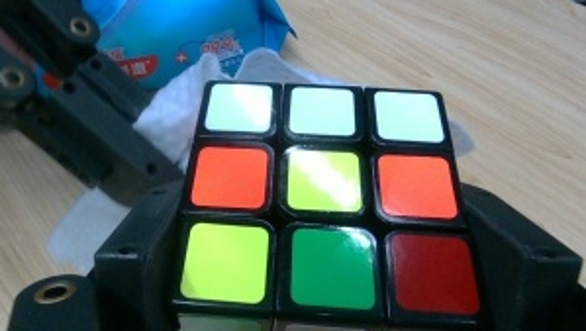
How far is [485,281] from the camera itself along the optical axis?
7.2 cm

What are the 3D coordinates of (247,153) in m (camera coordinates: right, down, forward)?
(-0.008, -0.002, 0.077)

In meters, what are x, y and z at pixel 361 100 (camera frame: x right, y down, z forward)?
(0.013, -0.013, 0.086)

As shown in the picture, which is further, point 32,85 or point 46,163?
point 46,163

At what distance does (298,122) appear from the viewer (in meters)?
0.08

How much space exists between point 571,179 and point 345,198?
0.734ft

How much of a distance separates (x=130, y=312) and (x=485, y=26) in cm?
36.2

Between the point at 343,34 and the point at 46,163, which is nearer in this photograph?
the point at 46,163

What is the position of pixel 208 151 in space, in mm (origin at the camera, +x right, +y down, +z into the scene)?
(-15, -2, 77)

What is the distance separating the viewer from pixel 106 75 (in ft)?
0.36

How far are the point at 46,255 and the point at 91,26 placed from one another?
0.12 metres

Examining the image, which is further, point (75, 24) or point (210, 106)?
point (75, 24)

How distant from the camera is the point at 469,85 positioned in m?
0.29

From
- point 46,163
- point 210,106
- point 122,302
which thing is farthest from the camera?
point 46,163

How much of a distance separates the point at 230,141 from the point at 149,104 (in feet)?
0.15

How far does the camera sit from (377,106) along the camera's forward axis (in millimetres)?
85

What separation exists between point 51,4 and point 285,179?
76 mm

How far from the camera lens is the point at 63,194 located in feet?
0.68

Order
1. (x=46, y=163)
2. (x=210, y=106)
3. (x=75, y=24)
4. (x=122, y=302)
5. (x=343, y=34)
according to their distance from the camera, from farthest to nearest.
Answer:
(x=343, y=34)
(x=46, y=163)
(x=75, y=24)
(x=210, y=106)
(x=122, y=302)

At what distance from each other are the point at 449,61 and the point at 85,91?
0.27m

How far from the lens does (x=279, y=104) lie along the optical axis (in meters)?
0.08

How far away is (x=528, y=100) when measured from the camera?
28.8 cm

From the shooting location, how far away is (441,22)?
0.35 meters
